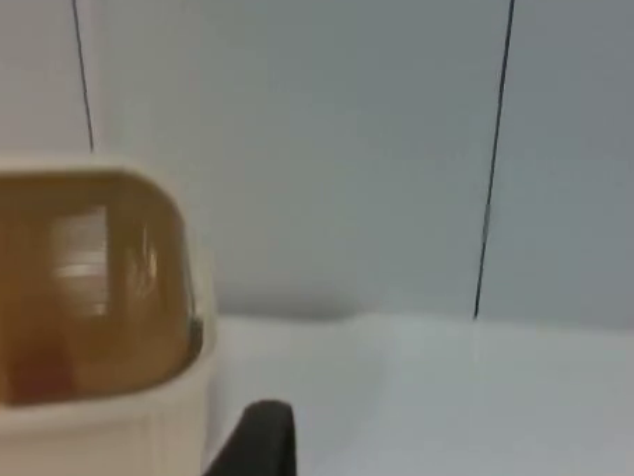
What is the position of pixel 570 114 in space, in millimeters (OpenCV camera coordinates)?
(232, -113, 777)

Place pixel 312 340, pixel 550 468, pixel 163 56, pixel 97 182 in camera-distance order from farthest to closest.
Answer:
pixel 312 340 > pixel 163 56 > pixel 550 468 > pixel 97 182

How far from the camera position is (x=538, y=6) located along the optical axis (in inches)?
28.75

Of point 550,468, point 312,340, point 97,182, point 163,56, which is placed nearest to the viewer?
point 97,182

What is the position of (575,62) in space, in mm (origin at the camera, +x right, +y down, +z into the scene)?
(229, -155, 751)

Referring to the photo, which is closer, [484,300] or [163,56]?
[163,56]

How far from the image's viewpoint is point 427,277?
88.6 cm

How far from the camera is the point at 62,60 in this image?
806 mm

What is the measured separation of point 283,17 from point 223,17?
0.179 ft

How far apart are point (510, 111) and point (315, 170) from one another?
193mm

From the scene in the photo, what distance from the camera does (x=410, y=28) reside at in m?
0.754

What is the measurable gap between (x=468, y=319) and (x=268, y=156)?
0.916ft

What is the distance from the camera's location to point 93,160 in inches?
23.74

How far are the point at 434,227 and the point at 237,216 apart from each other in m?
0.201

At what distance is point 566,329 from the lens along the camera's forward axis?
2.957ft

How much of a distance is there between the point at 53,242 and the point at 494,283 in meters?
0.456

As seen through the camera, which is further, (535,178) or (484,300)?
(484,300)

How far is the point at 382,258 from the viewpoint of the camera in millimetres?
879

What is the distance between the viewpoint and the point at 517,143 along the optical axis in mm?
797

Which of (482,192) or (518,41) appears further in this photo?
(482,192)

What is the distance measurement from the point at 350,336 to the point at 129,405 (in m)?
0.360

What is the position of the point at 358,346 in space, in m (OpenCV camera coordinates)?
(0.044, 0.113, 0.883)

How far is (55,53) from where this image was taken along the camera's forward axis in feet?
2.635
